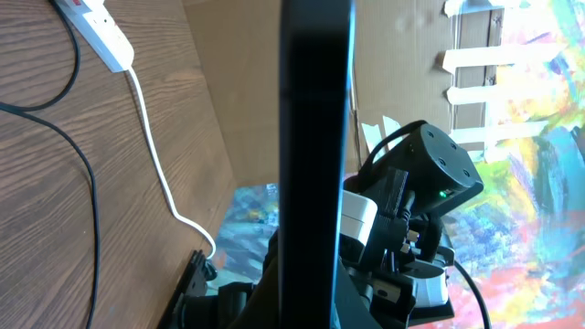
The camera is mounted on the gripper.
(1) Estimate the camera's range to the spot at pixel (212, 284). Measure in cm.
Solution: 69.2 cm
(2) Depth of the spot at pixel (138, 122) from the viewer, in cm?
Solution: 54.5 cm
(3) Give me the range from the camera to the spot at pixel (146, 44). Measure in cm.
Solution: 60.8 cm
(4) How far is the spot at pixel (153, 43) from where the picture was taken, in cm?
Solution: 63.3 cm
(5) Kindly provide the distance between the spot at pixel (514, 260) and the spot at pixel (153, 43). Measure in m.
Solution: 1.477 m
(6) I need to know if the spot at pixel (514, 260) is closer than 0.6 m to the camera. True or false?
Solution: false
